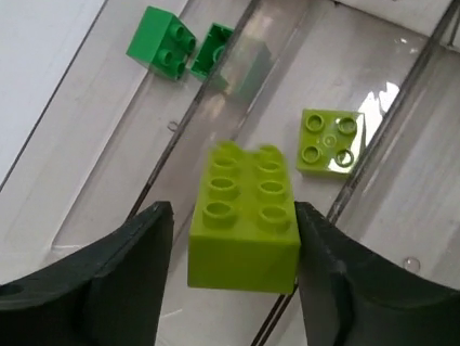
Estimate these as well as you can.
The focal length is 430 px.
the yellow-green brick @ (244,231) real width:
1.2 in.
